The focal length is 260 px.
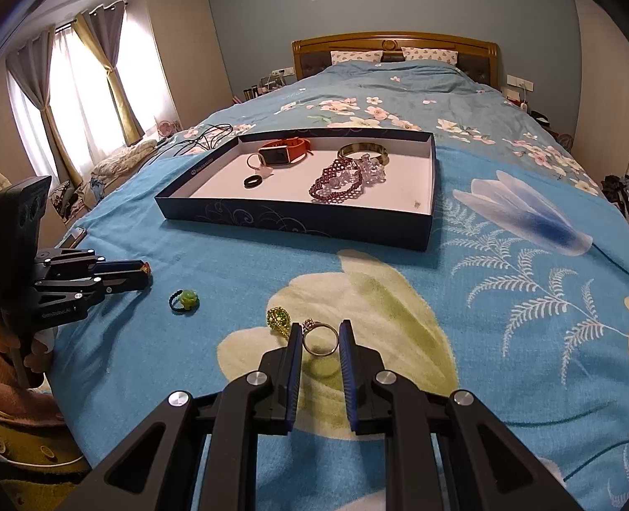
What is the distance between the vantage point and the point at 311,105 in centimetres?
70.5

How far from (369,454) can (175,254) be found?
0.229 meters

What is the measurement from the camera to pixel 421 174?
9.93 inches

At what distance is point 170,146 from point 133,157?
1.263 m

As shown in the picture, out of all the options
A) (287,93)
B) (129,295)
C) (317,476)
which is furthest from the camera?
(287,93)

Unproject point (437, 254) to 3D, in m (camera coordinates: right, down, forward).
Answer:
(0.088, -0.001, 0.169)

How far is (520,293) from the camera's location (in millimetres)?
131

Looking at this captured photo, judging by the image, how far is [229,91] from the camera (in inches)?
96.54

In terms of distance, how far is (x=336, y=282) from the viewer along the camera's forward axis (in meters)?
0.168

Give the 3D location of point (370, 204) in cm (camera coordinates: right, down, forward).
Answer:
(5.0, -4.7, 22.4)

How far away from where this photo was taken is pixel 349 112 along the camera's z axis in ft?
2.115

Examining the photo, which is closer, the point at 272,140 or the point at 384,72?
the point at 272,140

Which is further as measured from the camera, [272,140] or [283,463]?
[272,140]

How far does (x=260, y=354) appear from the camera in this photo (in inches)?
5.45

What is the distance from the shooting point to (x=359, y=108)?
727mm

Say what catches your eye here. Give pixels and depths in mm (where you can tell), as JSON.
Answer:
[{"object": "bed", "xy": [505, 296], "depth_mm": 133}, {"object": "thin gold ring", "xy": [321, 341]}, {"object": "green-and-gold ring", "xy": [279, 322]}]

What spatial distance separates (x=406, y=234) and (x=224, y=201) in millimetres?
156

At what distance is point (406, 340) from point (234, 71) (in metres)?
3.201
